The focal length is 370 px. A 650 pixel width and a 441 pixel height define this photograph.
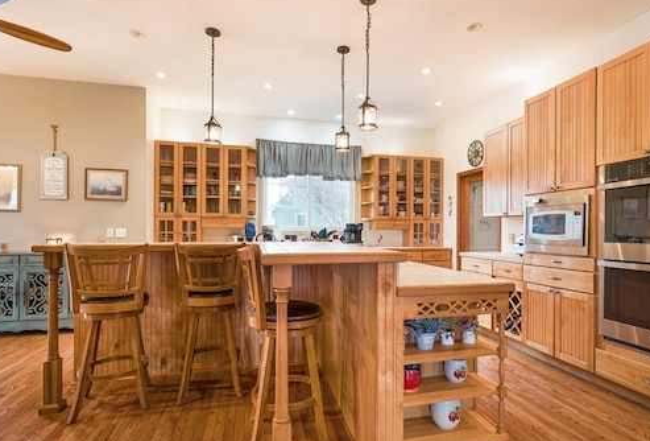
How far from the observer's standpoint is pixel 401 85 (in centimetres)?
468

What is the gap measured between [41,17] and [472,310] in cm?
415

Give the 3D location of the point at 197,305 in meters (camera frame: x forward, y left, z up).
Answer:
(2.50, 0.85, -0.57)

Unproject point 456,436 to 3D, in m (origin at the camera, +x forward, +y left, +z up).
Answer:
(1.79, -0.66, -1.07)

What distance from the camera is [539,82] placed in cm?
421

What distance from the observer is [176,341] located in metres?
2.95

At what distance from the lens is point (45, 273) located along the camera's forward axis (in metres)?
4.43

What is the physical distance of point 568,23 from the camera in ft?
10.6

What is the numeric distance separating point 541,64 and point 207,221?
4.68 meters

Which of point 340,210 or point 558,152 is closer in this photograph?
point 558,152

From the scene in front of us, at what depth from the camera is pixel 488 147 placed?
15.3ft

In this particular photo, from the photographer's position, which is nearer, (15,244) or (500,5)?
(500,5)

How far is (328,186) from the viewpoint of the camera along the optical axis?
6.35m

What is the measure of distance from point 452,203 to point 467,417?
442cm

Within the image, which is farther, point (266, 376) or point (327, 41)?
point (327, 41)

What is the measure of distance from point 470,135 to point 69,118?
17.6 feet

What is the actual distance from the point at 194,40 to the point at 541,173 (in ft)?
11.6

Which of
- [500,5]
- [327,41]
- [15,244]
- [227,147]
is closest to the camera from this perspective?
[500,5]

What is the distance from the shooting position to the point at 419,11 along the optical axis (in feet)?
10.2

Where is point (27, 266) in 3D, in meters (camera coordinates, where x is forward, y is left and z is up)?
(4.36, 3.37, -0.53)

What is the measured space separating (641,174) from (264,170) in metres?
4.56

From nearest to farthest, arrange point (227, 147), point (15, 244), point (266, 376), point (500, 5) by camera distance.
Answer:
point (266, 376)
point (500, 5)
point (15, 244)
point (227, 147)

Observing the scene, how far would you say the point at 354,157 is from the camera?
243 inches
